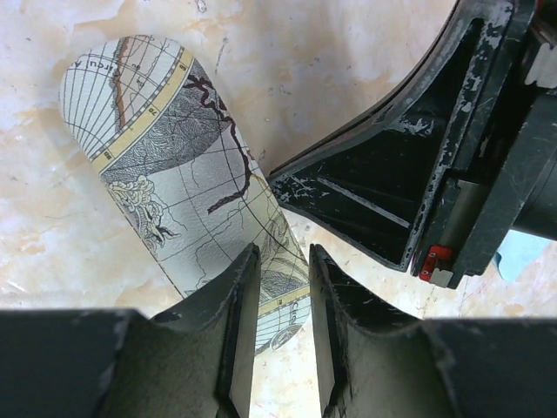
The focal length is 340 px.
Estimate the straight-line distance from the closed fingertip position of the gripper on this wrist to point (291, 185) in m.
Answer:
0.03

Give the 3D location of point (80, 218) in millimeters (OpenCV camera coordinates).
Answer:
(-94, 4, 157)

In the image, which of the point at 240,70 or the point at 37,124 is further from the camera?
the point at 240,70

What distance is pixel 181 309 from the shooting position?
79 mm

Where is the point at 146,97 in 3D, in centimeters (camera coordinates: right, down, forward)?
(-5.2, -4.3, 12.9)

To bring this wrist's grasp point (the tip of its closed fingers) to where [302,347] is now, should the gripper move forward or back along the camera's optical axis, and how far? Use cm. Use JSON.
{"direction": "forward", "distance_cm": 6.7}

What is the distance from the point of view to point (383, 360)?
0.05 meters

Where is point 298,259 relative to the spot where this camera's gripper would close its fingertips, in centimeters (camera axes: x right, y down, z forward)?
(0.7, 0.5, 1.9)

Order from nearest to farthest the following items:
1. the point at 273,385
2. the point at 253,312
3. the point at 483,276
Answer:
the point at 253,312
the point at 273,385
the point at 483,276

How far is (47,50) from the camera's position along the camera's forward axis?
5.63 inches

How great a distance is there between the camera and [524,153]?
0.10 metres

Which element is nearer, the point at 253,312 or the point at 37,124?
the point at 253,312

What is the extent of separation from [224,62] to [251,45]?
0.02m

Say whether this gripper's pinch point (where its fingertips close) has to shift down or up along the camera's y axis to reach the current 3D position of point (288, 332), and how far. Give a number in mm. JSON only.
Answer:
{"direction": "down", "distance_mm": 43}

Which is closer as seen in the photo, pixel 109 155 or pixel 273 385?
pixel 109 155

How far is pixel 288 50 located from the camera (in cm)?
18.6

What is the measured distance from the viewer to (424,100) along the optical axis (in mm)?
110

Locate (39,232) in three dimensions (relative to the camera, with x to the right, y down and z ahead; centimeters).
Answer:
(-10.9, 1.0, 15.1)

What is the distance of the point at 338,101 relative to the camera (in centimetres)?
20.3

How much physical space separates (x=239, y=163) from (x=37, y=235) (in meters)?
0.10

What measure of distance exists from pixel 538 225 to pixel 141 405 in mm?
132

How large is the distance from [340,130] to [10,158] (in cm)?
14.4

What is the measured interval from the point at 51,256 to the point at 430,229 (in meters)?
0.16

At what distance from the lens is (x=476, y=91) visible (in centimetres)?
9.7

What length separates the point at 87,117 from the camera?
125mm

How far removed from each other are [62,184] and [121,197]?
0.136 ft

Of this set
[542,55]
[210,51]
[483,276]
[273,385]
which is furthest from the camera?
[483,276]
